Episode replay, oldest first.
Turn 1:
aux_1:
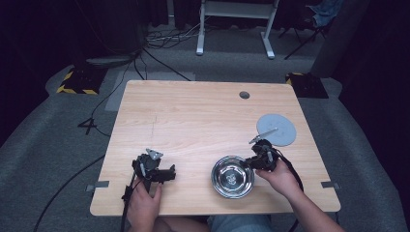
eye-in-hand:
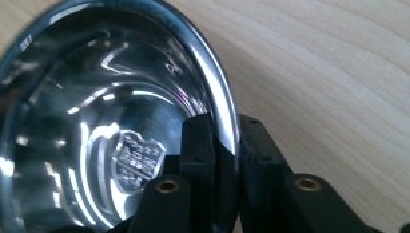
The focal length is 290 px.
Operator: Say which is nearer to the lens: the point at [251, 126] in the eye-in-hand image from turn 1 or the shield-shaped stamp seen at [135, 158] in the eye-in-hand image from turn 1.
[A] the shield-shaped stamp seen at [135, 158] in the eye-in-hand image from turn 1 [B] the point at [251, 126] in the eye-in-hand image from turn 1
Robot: B
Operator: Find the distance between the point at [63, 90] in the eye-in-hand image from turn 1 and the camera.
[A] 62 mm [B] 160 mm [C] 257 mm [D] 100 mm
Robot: B
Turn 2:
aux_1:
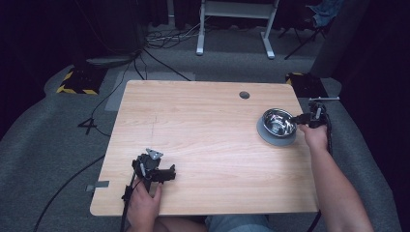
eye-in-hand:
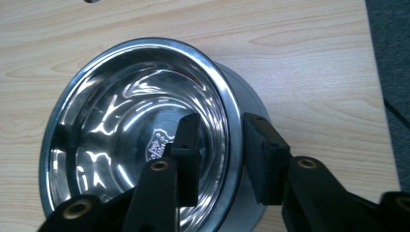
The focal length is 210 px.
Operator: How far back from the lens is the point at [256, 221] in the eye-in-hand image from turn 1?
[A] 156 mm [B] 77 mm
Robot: B
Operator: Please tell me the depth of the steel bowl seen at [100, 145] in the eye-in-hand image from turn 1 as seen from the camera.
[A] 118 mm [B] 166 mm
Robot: B
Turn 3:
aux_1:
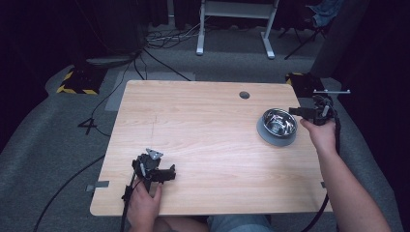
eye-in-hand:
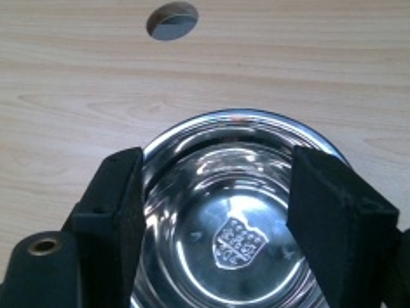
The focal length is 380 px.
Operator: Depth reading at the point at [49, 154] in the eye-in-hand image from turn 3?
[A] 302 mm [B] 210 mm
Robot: A
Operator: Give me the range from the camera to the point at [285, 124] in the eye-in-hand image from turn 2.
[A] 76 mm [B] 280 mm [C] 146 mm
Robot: C
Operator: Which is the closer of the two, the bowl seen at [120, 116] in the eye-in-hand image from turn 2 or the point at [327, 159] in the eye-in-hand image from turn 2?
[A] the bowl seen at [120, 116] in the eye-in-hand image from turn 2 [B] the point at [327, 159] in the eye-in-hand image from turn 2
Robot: B
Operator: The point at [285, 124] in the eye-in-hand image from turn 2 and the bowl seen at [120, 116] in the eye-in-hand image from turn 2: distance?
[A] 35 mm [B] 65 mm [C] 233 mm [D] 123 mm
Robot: D
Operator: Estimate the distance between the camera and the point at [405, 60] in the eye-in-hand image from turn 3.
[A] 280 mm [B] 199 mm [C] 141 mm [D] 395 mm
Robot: A
